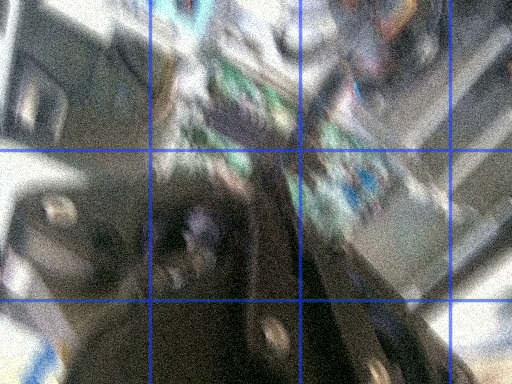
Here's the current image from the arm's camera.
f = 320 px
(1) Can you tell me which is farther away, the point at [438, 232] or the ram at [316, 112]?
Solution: point at [438, 232]
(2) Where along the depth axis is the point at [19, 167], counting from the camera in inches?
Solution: 8.4
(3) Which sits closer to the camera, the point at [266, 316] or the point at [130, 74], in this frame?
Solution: point at [266, 316]
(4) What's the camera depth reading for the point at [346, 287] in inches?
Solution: 3.4
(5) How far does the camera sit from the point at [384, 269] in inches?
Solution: 13.0
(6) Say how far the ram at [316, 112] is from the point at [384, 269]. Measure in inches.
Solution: 9.7
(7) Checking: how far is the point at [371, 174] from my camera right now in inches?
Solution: 14.5
